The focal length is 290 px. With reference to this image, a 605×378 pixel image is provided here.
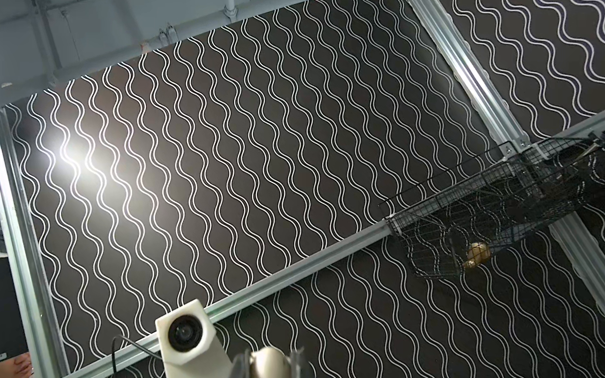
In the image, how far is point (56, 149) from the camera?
550 millimetres

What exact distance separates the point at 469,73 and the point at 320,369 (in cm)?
70.7

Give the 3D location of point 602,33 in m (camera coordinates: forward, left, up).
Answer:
(0.563, -0.494, 0.239)

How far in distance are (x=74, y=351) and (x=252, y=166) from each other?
0.457 m

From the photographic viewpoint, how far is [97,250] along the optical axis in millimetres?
515

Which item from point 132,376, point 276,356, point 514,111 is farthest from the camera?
point 514,111

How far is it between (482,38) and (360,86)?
288mm

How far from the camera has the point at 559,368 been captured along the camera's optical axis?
0.618 meters

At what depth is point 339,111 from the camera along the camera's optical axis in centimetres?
68.9

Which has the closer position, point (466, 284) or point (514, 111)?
point (466, 284)

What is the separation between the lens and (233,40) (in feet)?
2.264

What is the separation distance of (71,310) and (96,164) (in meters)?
0.267

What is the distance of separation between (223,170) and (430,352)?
530mm

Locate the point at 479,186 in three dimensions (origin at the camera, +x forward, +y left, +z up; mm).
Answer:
(683, -377, 3)

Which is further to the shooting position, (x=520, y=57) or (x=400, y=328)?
(x=520, y=57)

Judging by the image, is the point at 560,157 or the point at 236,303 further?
the point at 560,157

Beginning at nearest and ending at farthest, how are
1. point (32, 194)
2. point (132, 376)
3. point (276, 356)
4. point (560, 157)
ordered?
point (276, 356), point (132, 376), point (32, 194), point (560, 157)

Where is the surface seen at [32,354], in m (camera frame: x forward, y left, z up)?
(0.428, 0.452, -0.260)

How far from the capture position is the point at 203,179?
589mm

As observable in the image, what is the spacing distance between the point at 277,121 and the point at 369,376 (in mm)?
513

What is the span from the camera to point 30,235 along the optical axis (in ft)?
1.630

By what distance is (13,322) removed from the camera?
21.66 inches

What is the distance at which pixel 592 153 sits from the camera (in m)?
0.551
